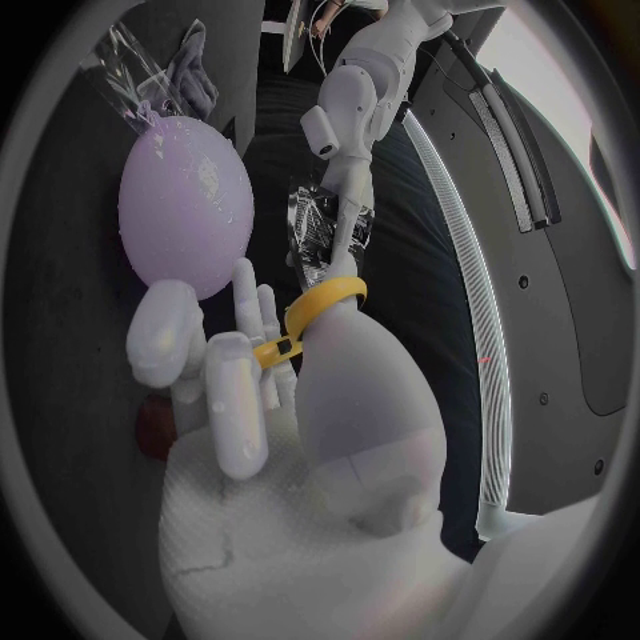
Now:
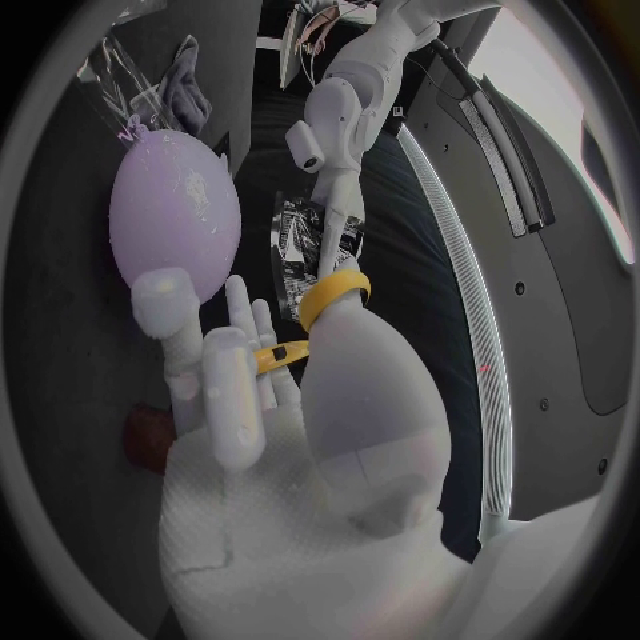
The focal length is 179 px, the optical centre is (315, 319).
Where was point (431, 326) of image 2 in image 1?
[434, 314]
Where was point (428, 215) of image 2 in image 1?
[433, 203]
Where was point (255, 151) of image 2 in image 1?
[259, 136]
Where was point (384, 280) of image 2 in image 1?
[390, 268]
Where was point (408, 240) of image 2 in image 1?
[413, 228]
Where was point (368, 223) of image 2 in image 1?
[376, 210]
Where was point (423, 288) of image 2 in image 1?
[427, 277]
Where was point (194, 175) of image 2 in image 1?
[208, 162]
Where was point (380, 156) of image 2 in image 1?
[386, 142]
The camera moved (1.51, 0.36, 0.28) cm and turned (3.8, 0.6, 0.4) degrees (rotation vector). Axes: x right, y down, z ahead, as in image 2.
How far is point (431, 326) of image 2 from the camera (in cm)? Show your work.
Same point in image 1: (434, 314)
Lens distortion: too large to triangulate
Estimated depth ≈ 101.7 cm
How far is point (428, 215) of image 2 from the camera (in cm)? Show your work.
Same point in image 1: (433, 203)
Lens distortion: too large to triangulate
Estimated depth ≈ 146.5 cm
